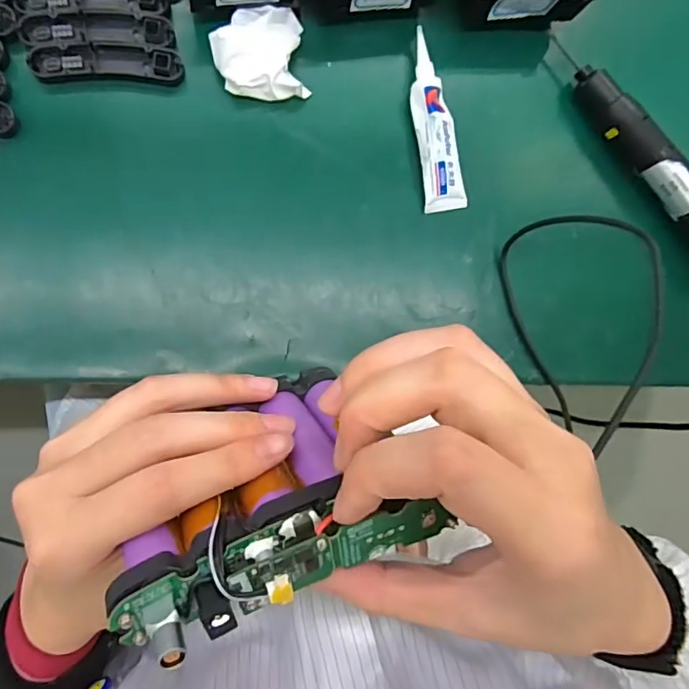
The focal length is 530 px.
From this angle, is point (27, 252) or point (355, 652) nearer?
point (355, 652)

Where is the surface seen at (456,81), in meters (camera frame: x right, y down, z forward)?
(0.095, -0.234, 0.488)

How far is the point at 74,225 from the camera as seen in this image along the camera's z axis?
430 millimetres

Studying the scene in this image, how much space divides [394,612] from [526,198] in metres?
0.415

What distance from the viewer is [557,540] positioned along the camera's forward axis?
151mm

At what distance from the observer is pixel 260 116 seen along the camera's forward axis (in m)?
0.453

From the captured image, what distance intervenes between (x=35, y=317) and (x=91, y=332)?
1.94 inches

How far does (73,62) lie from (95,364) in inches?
9.88

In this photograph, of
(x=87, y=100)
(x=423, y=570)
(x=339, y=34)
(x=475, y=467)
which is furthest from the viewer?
(x=339, y=34)

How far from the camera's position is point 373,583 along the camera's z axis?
17.8 cm

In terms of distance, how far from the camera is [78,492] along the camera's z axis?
174 millimetres

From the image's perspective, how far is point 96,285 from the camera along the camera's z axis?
43.1 cm

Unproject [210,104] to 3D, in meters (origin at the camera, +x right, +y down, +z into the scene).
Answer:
(-0.118, -0.207, 0.444)

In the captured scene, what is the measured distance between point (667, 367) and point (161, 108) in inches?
20.46

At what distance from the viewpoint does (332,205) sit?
46.4 centimetres

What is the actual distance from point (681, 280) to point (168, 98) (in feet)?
1.589

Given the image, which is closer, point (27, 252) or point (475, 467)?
point (475, 467)

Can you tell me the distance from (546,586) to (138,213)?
401 mm

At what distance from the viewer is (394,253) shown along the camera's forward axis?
0.476 metres

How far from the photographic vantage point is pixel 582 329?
50.9cm

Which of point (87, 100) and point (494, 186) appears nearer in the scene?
point (87, 100)

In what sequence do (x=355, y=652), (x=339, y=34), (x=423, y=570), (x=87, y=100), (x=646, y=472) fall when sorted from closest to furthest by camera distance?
(x=423, y=570) → (x=355, y=652) → (x=87, y=100) → (x=339, y=34) → (x=646, y=472)

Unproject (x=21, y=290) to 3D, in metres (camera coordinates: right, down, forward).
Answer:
(-0.276, -0.046, 0.421)
